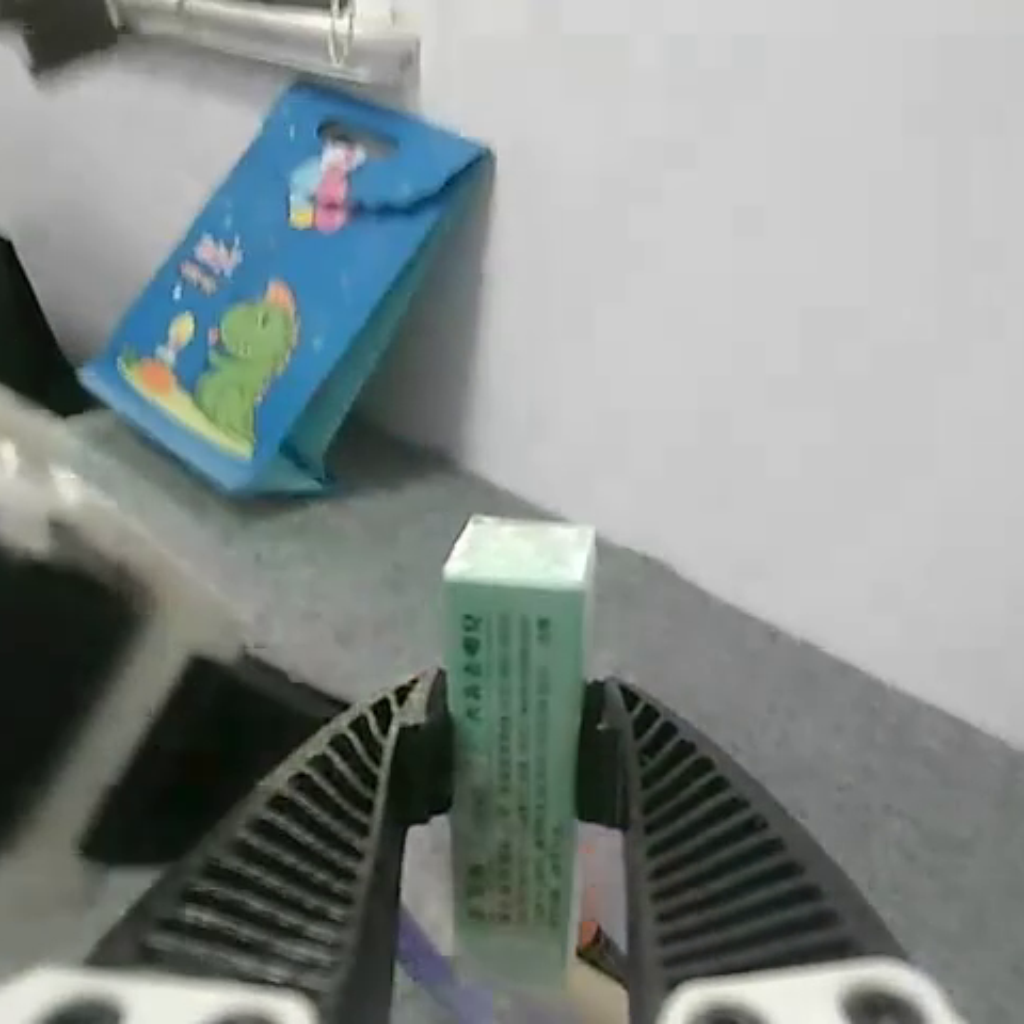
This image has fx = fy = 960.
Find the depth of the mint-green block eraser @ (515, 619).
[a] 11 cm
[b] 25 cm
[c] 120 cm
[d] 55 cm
a
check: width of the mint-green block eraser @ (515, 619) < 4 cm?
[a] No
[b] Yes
b
